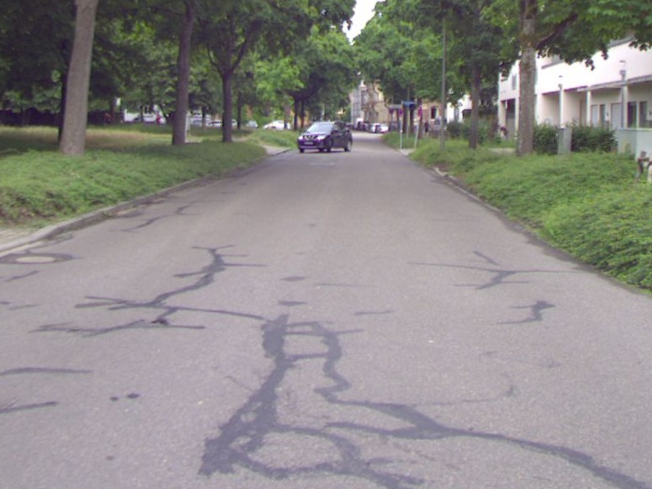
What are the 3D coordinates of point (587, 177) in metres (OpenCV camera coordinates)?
(4.49, -1.14, 15.67)

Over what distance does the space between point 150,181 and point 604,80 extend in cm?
3168

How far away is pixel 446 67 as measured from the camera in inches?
1447

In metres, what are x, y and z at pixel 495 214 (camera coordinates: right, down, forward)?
(2.97, -0.53, 15.97)

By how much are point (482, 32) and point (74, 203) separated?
22809 mm

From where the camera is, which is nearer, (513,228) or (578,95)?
(513,228)

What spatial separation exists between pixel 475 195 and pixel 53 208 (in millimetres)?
10230

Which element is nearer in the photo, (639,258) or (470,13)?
(639,258)

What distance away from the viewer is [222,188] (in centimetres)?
2083

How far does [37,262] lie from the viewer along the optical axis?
9703 millimetres

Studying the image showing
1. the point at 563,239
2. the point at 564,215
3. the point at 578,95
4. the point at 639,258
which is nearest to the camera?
the point at 639,258

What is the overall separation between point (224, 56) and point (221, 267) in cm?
2946

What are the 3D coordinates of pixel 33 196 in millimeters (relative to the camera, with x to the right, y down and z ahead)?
(-4245, -664, 12868)

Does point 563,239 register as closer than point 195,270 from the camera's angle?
No

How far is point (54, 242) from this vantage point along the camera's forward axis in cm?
1128

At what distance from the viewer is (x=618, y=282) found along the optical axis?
916 cm

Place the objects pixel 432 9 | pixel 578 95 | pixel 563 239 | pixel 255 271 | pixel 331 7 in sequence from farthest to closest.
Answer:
pixel 578 95
pixel 331 7
pixel 432 9
pixel 563 239
pixel 255 271

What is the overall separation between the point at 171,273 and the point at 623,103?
36.3 meters

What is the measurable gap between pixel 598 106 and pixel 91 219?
36973mm

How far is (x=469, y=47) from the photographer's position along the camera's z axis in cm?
3666

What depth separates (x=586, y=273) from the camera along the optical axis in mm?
9847

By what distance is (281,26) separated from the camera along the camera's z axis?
1608 inches

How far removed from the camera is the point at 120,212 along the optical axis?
15.2 metres
